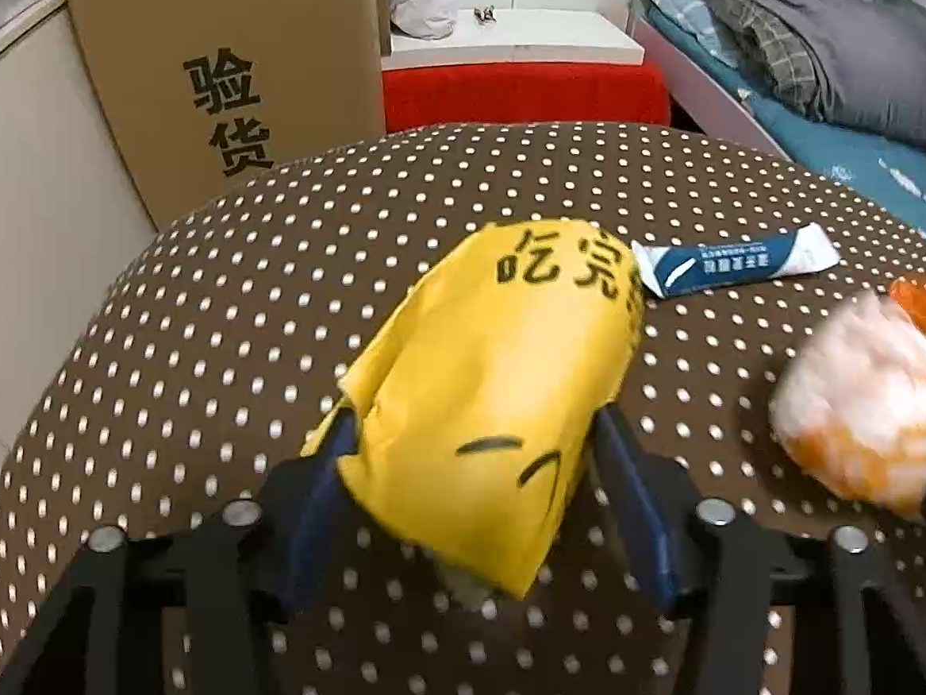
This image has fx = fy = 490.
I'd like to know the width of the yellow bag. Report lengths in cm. 5.4
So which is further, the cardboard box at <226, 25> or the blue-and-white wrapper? cardboard box
